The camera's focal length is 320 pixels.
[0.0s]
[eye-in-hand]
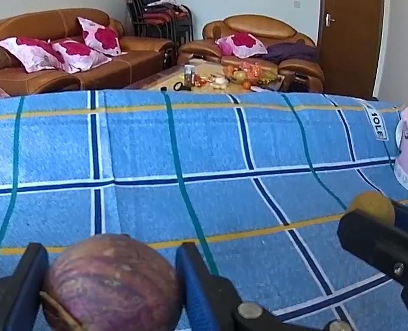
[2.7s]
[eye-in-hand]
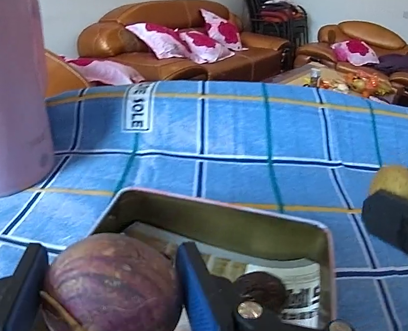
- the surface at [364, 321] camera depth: 18.7 cm
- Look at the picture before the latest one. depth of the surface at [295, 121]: 36.6 cm
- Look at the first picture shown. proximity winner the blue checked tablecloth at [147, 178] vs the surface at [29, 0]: the blue checked tablecloth at [147, 178]
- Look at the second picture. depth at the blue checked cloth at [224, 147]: 36.4 cm
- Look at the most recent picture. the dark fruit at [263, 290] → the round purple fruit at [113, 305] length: 11.3 cm
